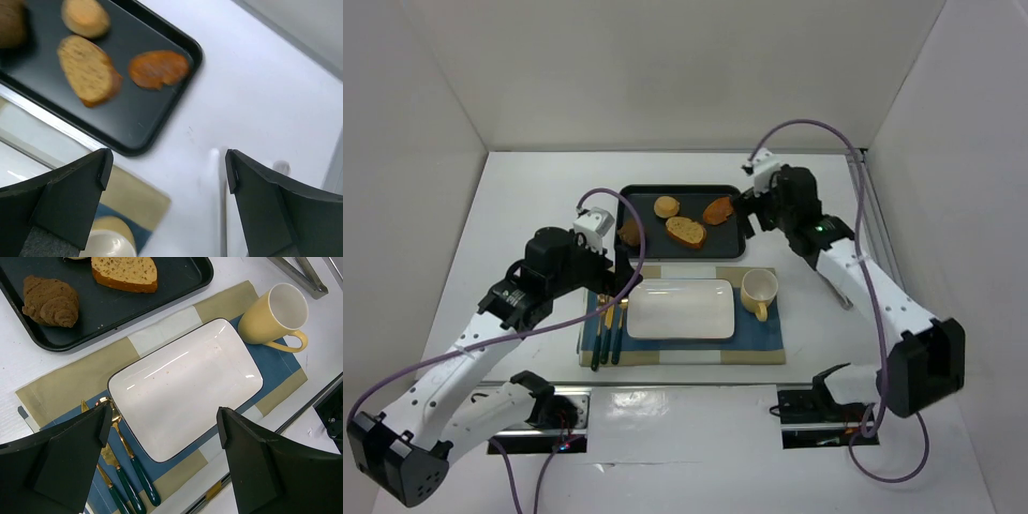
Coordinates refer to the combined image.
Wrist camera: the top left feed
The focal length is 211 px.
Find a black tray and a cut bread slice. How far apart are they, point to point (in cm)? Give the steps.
Black tray: at (140, 113), depth ≈ 35.9 cm
Cut bread slice: at (88, 69), depth ≈ 33.1 cm
Difference in the image plane ≈ 10.3 cm
Depth difference = 35.9 - 33.1 = 2.8 cm
Total distance = √(difference in the image plane² + depth difference²) = √(10.3² + 2.8²) = 10.7 cm
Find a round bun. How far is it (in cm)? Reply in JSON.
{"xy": [86, 17], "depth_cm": 32.9}
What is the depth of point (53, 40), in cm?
34.7
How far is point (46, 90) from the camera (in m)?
0.33
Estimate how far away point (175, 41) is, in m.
0.39
